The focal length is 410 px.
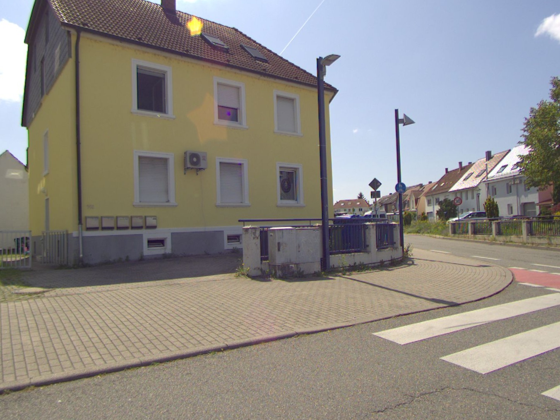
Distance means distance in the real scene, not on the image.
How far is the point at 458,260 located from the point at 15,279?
12383 millimetres

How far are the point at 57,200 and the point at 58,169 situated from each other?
3.45 feet

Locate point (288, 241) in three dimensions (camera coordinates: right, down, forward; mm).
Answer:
(176, 738, 9920)

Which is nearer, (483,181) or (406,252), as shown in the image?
(406,252)

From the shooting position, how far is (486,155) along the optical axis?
7301 cm

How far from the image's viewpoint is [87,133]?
12.5 metres

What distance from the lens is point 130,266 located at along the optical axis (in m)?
10.8

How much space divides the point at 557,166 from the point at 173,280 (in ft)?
70.4

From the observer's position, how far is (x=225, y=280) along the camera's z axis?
833 cm

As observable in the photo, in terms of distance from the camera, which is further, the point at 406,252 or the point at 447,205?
the point at 447,205

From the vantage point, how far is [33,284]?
7466mm

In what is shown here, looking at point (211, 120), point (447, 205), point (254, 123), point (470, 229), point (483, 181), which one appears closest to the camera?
point (211, 120)

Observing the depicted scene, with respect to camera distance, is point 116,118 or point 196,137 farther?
point 196,137

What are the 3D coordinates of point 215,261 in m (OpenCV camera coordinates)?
(-1.87, 1.42, 11.52)

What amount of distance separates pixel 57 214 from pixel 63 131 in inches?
110

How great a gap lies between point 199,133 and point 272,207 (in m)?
4.33

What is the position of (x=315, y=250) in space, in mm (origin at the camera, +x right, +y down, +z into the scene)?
(874, 1005, 10437)

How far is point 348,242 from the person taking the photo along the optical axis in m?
12.1

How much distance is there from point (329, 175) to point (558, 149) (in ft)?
40.7

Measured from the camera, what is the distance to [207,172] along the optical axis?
1532 cm

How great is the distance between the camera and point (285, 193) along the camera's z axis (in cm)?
1813

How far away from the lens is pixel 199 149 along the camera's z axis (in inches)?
572

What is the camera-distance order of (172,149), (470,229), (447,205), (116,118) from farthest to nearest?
(447,205), (470,229), (172,149), (116,118)
